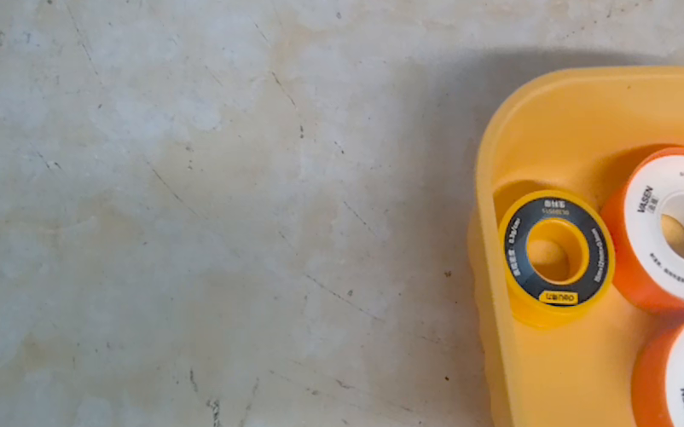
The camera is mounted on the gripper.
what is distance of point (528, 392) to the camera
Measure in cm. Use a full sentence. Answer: The range from the camera to point (528, 392) is 23.0 centimeters.
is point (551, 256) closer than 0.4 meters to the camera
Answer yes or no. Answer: yes
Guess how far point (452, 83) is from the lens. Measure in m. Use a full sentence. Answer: The z-distance from the camera to point (452, 83) is 0.290 meters.
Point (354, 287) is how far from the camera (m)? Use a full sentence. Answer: Relative to the camera, point (354, 287) sits at a depth of 0.251 meters.
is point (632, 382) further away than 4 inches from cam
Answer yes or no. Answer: yes
